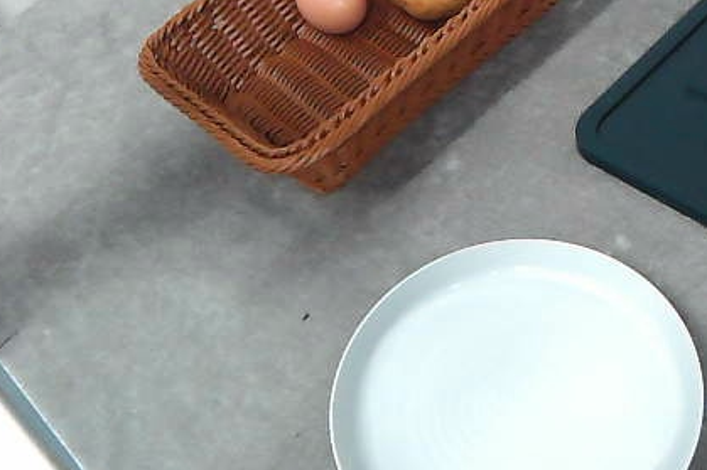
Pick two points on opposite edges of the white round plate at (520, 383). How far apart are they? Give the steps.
Actual size: about 18.3 cm
Opposite edges: (336, 376), (697, 433)
Size in pixels = sqrt((697 - 336)^2 + (433 - 376)^2) = 365 px
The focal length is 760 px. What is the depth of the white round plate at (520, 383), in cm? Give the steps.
Distance = focal length * actual size / size in pixels = 760 * 18.3 / 365 = 38.1 cm
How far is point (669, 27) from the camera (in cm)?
49.5
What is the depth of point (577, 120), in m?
0.476
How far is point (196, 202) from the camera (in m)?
0.527
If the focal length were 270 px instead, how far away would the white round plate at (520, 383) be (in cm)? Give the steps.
Distance = focal length * actual size / size in pixels = 270 * 18.3 / 365 = 13.5 cm
